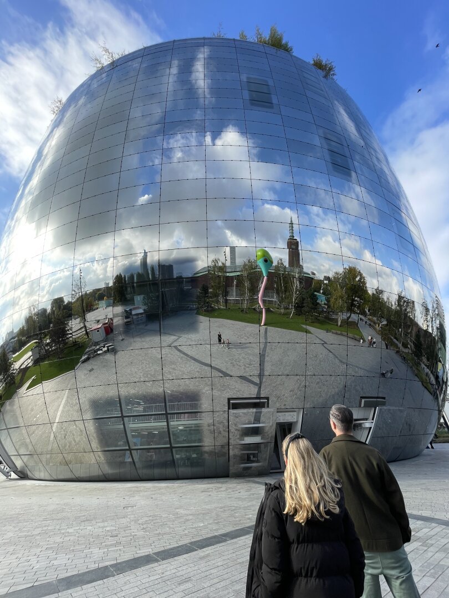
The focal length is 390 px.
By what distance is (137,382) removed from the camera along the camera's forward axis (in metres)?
10.4

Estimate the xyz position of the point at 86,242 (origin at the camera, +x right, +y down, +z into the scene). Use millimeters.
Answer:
(-4086, -1662, 11578)

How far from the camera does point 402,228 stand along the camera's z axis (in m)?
14.0

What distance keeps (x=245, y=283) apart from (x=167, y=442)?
4.74 meters

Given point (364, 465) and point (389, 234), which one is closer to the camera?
point (364, 465)

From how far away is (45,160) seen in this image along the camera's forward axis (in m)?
14.9

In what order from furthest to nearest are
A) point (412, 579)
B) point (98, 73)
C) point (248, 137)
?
1. point (98, 73)
2. point (248, 137)
3. point (412, 579)

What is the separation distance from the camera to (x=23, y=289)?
12.5 m

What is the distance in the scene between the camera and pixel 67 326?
36.7ft

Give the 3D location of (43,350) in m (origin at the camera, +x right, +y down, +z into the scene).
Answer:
(-5.31, 1.52, 11.51)

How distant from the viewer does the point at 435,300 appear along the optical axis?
47.7ft

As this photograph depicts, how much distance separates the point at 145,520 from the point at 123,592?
298 centimetres

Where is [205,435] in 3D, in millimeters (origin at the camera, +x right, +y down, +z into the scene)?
(-492, 3623, 10391)

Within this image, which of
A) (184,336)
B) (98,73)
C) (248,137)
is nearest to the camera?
(184,336)

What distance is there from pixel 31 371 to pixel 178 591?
9.37 meters

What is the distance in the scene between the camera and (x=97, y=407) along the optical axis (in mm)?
10672

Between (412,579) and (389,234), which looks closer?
(412,579)

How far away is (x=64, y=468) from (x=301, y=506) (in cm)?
1130

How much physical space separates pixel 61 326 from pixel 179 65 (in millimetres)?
10160

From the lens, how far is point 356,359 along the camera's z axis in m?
11.2

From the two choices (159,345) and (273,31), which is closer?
(159,345)

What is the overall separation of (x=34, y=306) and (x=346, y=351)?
9.37 metres

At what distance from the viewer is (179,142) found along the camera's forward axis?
39.6ft
